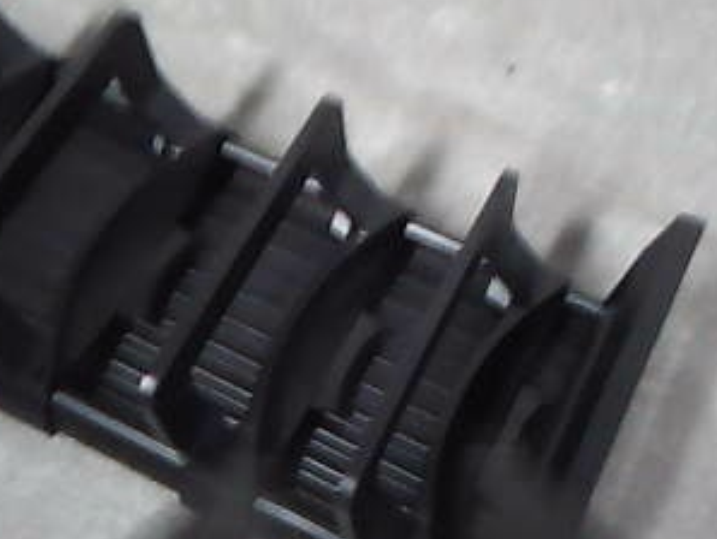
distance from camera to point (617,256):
37 cm.
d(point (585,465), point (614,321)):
6 cm.
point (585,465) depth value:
26 cm.
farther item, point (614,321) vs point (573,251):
Point (573,251).
